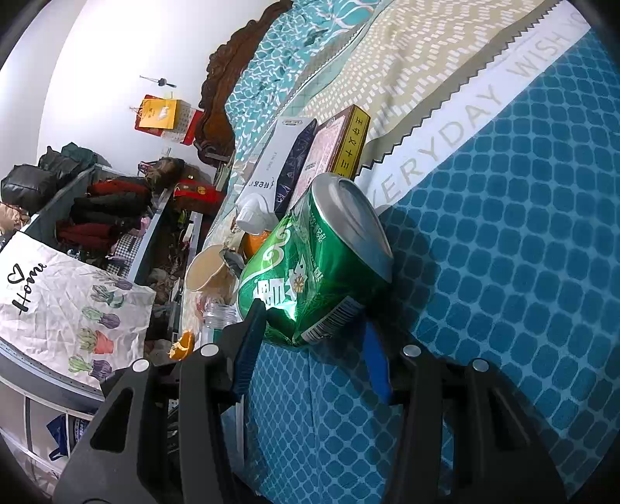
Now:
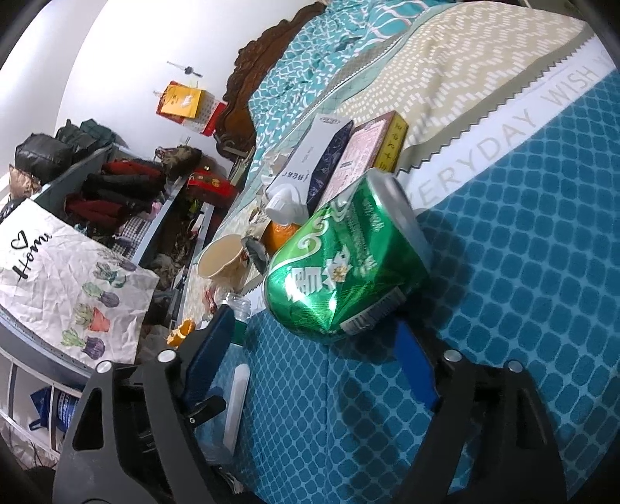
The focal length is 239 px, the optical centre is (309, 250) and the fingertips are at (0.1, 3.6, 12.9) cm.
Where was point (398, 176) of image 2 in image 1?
[360, 173]
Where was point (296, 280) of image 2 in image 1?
[262, 293]
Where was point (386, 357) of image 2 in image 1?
[359, 361]
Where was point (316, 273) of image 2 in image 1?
[279, 284]
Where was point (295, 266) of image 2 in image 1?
[260, 279]
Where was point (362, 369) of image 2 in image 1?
[337, 373]
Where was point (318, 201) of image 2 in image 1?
[286, 207]
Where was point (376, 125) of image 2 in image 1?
[336, 122]
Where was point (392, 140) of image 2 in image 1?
[353, 135]
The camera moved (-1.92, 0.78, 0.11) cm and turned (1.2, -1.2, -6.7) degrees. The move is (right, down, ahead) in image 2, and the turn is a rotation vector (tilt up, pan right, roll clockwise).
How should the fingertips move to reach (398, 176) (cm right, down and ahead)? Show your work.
In image 1: (360, 173)
Lens distortion: too large to triangulate
Estimated depth ≈ 16.1 cm
Right of the camera ≈ 6.5 cm
Down from the camera ≈ -5.4 cm
From the fingertips = (right, down, depth) − fingertips = (6.5, -5.4, 16.1) − (0.1, 3.6, 12.9) = (6.4, -9.0, 3.2) cm
Between the fingers? no
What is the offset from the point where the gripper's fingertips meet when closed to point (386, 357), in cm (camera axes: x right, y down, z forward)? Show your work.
In image 1: (359, 361)
Lens distortion: too large to triangulate
Estimated depth ≈ 11.5 cm
Right of the camera ≈ 4.1 cm
Down from the camera ≈ 5.8 cm
From the fingertips = (right, down, depth) − fingertips = (4.1, 5.8, 11.5) − (0.1, 3.6, 12.9) = (4.0, 2.2, -1.4) cm
Between the fingers? maybe
